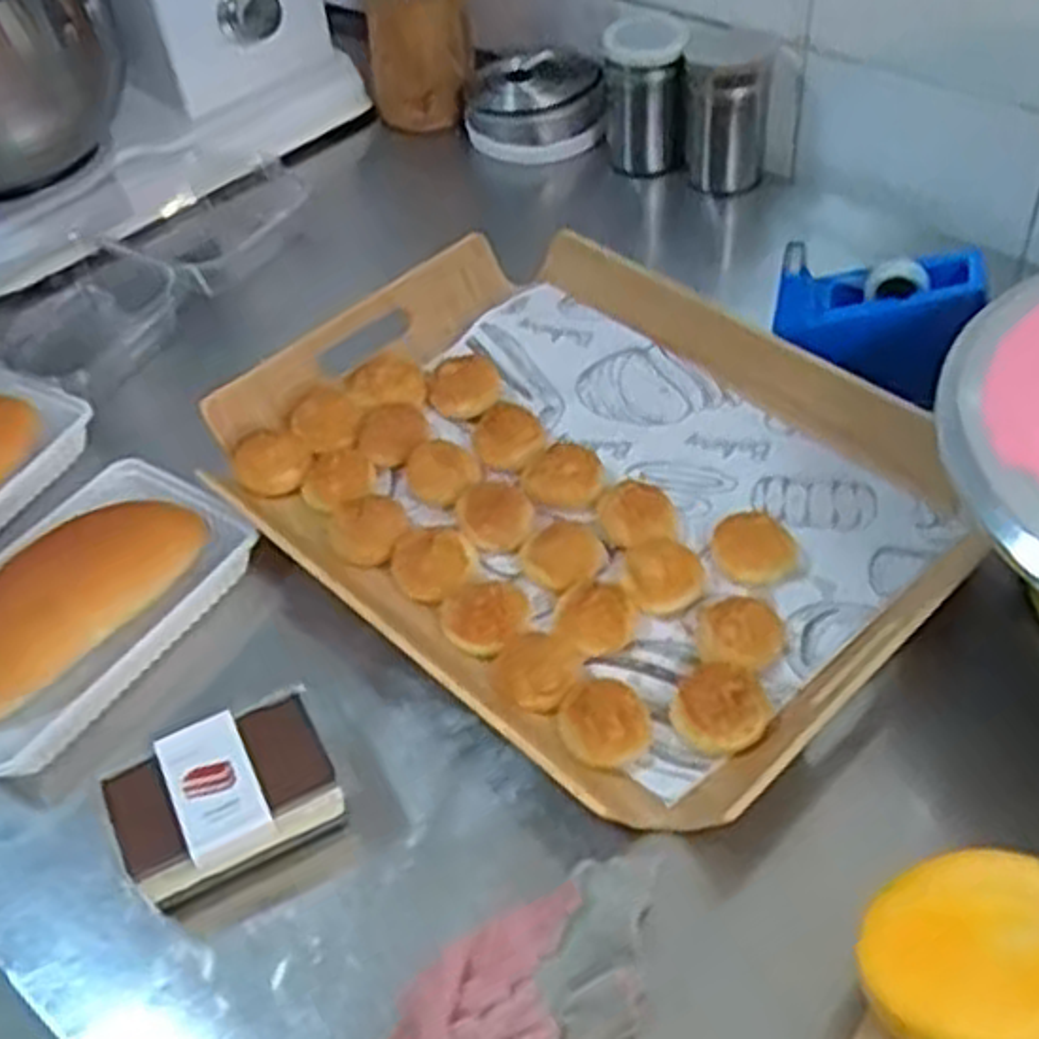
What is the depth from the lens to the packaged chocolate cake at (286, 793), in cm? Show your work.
Edges: (119, 850), (324, 747)
Physical span across the line of sight ≈ 11.5 cm
Apparent span = sqrt((324 - 119)^2 + (850 - 747)^2) = 229 px
Focal length ≈ 1180 px
Distance from the camera = focal length * physical span / apparent span = 1180 * 11.5 / 229 = 59.3 cm
